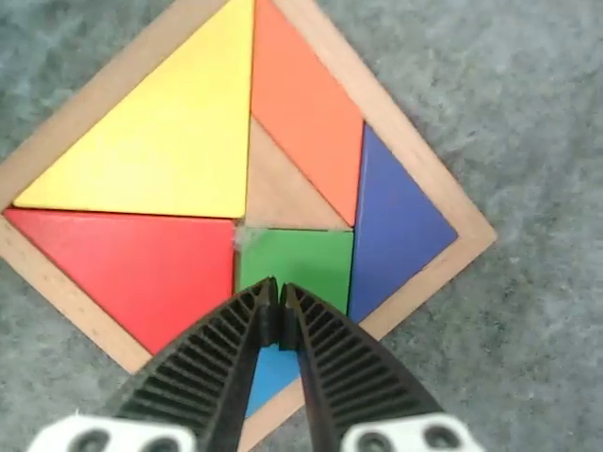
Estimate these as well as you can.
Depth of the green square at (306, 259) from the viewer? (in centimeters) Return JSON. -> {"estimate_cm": 14.8}
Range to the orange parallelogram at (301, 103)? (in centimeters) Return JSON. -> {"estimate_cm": 14.2}
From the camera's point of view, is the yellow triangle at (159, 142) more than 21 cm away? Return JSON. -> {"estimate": false}
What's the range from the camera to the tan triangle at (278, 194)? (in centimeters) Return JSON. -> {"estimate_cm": 14.5}
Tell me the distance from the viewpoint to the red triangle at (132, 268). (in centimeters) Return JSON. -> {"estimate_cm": 14.5}
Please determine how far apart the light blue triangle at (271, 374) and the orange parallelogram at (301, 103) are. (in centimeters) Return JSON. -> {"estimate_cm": 9.6}
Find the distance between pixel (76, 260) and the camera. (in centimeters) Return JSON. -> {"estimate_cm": 14.3}
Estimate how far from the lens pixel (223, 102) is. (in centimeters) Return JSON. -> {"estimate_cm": 14.0}
